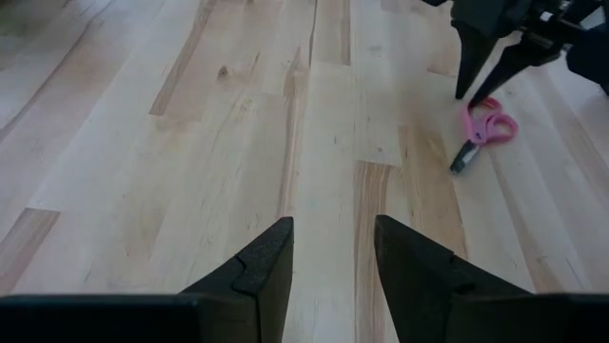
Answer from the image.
Query: Estimate the distance between the camera and the pink scissors. (in cm)
Result: about 29.6 cm
Query: Which way must you shift to be aligned with the pink scissors: left or right?
Result: right
